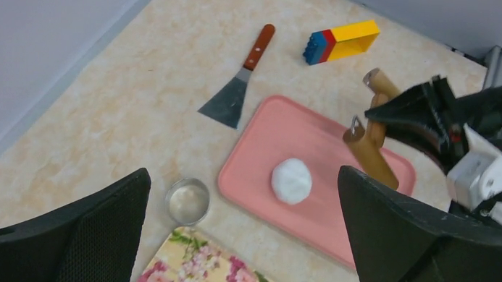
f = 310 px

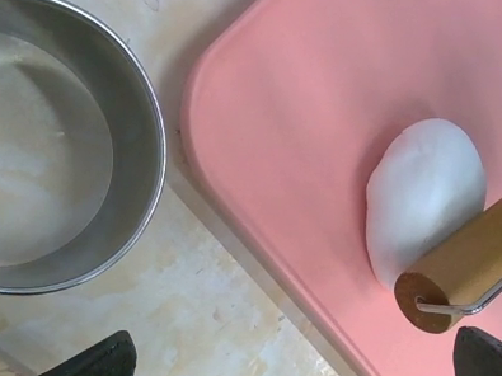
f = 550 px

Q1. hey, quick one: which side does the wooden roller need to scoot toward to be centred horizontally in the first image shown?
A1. Left

